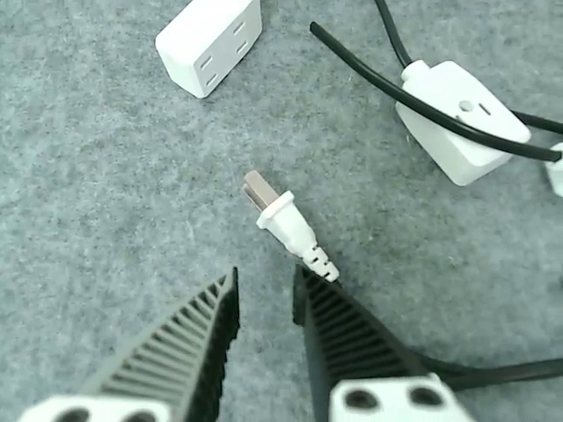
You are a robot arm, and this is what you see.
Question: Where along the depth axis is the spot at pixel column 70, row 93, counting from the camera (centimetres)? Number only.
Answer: 15.2

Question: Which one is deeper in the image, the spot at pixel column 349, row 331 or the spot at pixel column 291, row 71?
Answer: spot at pixel column 291, row 71

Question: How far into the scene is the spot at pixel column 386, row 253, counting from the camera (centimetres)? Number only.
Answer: 14.8

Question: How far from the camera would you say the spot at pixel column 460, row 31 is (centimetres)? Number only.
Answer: 16.9

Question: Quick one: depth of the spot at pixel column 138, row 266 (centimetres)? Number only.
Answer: 14.4

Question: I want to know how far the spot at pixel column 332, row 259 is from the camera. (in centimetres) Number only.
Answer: 14.7

